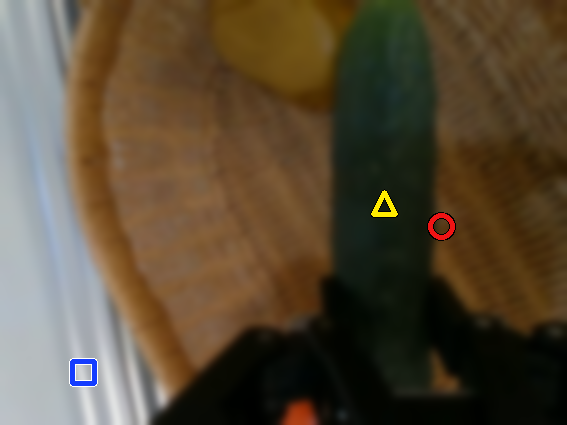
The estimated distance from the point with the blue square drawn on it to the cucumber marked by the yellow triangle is 351 millimetres.
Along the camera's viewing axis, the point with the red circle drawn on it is 286 millimetres out.
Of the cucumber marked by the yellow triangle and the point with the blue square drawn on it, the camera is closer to the cucumber marked by the yellow triangle.
